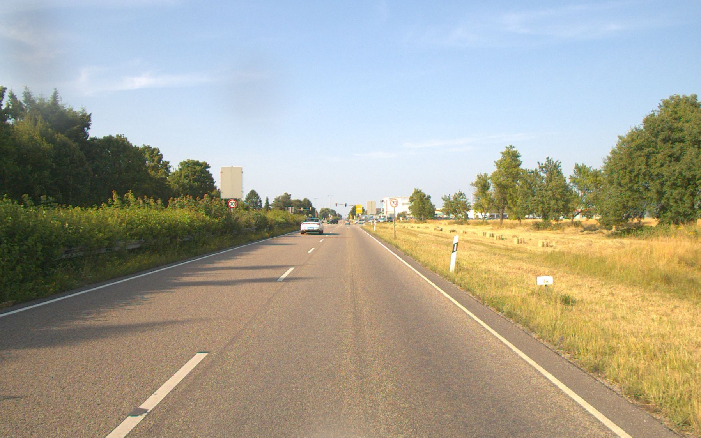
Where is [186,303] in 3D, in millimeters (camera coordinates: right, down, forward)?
(-2861, 1409, 11057)

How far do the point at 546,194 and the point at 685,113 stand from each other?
21.4 meters

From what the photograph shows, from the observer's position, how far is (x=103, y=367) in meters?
6.39

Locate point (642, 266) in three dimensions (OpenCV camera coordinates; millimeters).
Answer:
(7596, 1184, 16294)

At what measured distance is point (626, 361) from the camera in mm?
6612

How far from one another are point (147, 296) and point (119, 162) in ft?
201

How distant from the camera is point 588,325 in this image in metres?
8.89

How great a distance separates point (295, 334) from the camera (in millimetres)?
8252

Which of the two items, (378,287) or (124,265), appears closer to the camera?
(378,287)

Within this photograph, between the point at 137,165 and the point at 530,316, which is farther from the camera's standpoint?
the point at 137,165

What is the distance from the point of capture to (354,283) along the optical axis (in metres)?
14.4

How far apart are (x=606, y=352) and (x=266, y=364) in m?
3.92

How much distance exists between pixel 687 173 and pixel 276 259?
31.2 metres

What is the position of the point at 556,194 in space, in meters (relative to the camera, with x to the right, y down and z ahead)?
(21.64, -2.46, 65.86)

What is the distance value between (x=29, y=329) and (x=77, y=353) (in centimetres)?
195

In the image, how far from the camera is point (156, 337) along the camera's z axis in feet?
26.3

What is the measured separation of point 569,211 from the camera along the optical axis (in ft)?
216

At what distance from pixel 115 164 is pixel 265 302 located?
62.4 meters

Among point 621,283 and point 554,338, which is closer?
point 554,338

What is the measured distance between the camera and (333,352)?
7.23m

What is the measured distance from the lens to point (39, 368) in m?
6.36

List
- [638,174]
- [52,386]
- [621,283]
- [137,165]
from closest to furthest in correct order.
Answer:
[52,386]
[621,283]
[638,174]
[137,165]

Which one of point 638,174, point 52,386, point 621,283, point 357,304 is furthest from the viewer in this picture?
point 638,174
